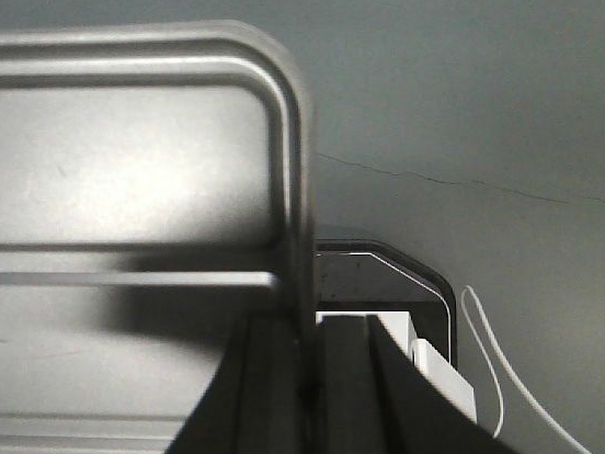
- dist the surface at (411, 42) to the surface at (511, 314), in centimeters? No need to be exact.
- ~54 cm
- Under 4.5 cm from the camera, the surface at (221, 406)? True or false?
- False
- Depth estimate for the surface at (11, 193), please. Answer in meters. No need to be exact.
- ~0.13 m
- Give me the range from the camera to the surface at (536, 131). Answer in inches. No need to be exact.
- ~36 in
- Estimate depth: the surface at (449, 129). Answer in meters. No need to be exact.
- ~0.90 m
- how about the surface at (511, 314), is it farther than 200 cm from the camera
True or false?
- False
